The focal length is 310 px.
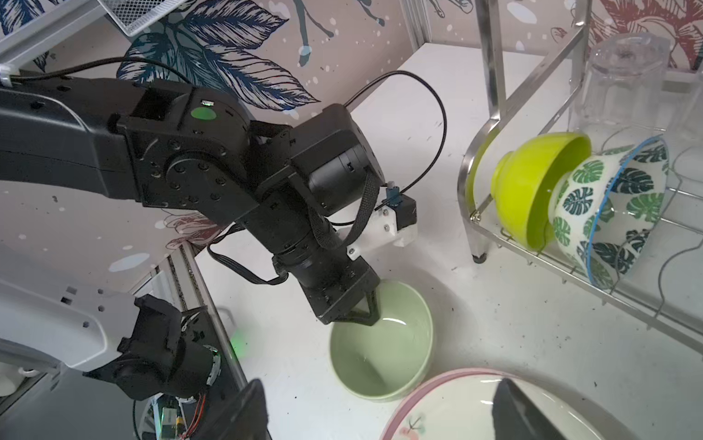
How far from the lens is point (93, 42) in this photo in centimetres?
50.5

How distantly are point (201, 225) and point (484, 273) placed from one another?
593 mm

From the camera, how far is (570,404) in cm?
26.3

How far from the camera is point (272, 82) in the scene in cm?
66.6

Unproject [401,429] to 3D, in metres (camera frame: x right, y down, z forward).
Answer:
(0.048, 0.186, 0.293)

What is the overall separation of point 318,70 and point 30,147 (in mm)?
596

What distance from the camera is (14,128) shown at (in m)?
0.182

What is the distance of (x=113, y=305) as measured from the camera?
352 millimetres

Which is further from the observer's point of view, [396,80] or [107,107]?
[396,80]

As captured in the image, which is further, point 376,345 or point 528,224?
point 376,345

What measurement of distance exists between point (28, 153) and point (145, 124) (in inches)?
2.40

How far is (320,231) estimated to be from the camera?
26.8cm

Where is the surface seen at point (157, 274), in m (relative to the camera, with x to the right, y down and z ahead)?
(-0.383, 0.102, 0.663)

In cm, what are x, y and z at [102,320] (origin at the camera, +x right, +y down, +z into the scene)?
(-24.5, 9.3, 33.5)

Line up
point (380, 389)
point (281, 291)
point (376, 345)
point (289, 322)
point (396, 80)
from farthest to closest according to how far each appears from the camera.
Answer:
point (396, 80) > point (281, 291) > point (289, 322) > point (376, 345) > point (380, 389)

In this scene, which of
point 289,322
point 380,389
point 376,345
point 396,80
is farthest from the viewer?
point 396,80

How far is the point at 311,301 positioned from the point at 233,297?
28.1cm

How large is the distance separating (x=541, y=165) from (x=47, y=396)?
832 millimetres

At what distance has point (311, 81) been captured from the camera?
27.78 inches

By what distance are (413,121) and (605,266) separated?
416 mm

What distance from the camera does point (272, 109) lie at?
0.688m

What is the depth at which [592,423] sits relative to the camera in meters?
0.250

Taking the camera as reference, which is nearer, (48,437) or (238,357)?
(238,357)
